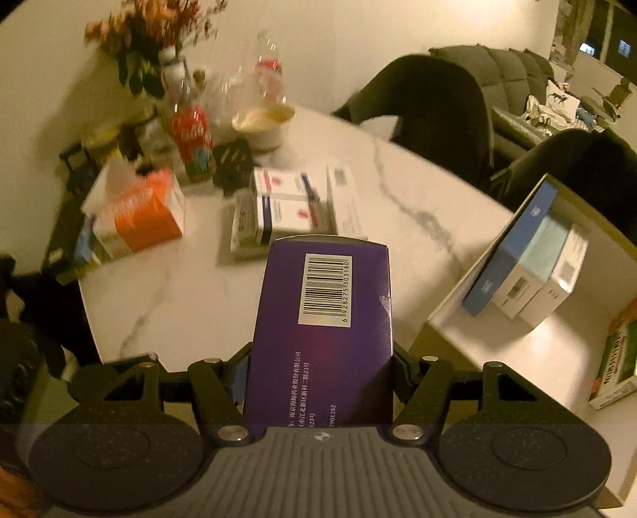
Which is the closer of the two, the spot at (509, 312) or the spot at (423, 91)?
spot at (509, 312)
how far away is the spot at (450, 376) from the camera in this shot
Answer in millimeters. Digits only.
80
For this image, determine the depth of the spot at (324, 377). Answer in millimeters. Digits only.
103
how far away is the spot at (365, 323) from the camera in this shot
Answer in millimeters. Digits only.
113
